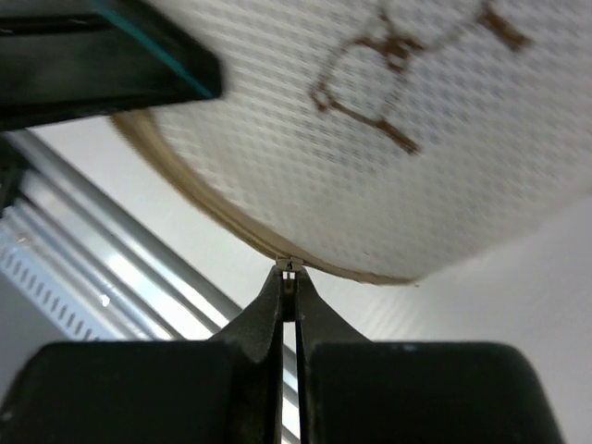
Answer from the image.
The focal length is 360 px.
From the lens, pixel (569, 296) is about 19.0 cm away.
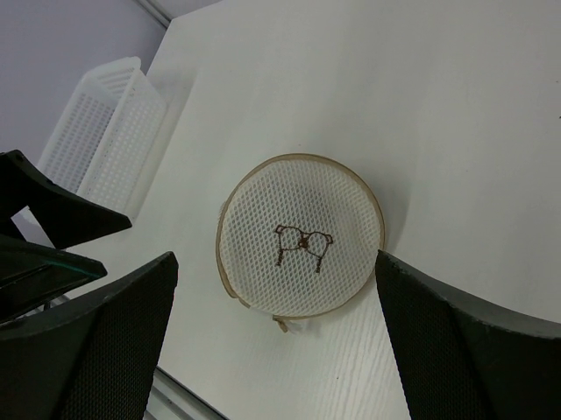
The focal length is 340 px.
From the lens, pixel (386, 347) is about 31.2 cm away.
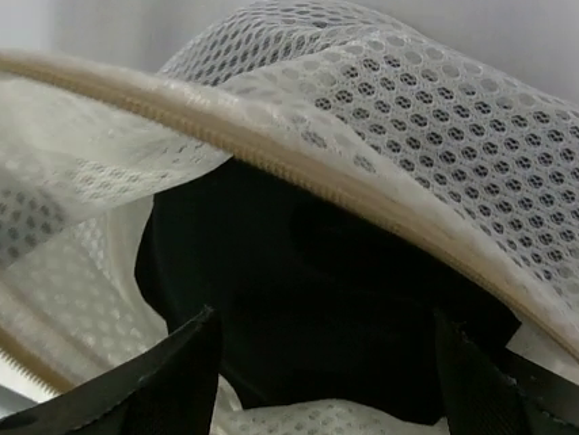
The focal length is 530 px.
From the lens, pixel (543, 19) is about 16.9 cm away.
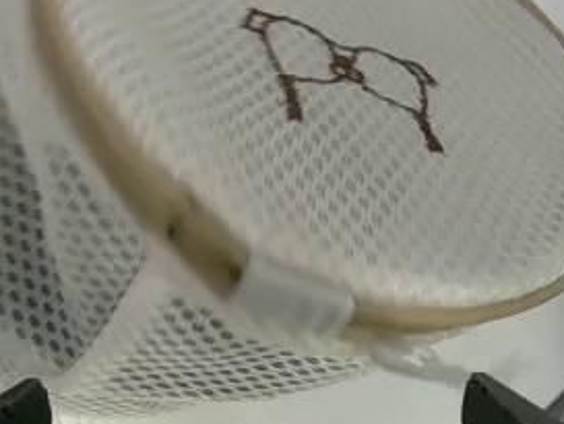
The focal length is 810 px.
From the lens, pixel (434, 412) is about 37.8 cm away.
